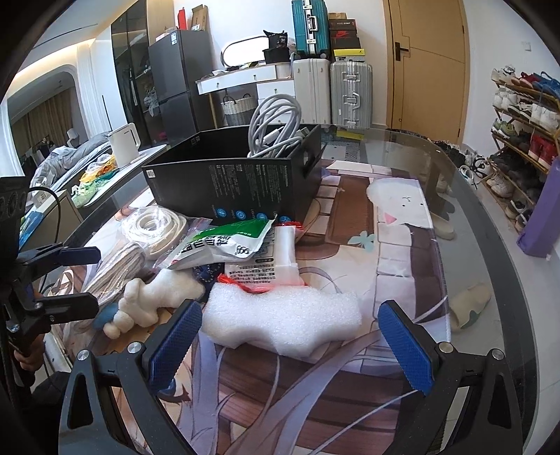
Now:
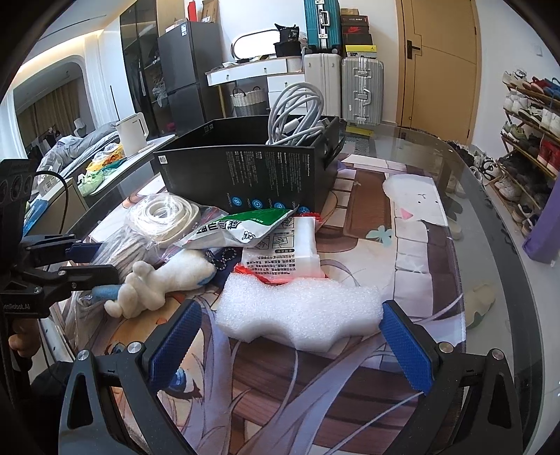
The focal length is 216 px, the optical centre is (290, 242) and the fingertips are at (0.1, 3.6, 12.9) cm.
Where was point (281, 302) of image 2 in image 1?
[262, 309]
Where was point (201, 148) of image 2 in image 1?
[185, 163]
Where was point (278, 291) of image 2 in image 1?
[260, 299]
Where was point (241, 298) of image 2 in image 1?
[225, 306]
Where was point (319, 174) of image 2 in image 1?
[298, 184]
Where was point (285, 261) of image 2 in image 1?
[265, 270]
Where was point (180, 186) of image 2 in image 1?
[168, 198]
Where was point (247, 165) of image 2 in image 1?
[229, 178]
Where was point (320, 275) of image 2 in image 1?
[299, 283]
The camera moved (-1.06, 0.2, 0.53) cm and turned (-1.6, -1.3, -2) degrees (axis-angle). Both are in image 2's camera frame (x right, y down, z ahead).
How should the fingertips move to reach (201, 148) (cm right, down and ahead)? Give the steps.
Match in image 1: (185, 163)
Lens distortion: too large to triangulate
Depth by eye: about 16.4 cm
Right of the camera: about -7.9 cm
Down from the camera: about -8.2 cm
From the fingertips = (right, down, depth) - fingertips = (-7.9, -8.2, 16.4) - (0.1, 3.6, 12.9) = (-8.0, -11.8, 3.5) cm
Between the fingers? no
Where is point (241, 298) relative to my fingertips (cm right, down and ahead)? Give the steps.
Match in image 1: (225, 306)
Lens distortion: too large to triangulate
Depth by eye: about 12.0 cm
Right of the camera: about -2.9 cm
Down from the camera: about 3.2 cm
From the fingertips = (right, down, depth) - fingertips = (-2.9, 3.2, 12.0) - (0.1, 3.6, 12.9) = (-3.0, -0.4, -0.9) cm
Between the fingers? maybe
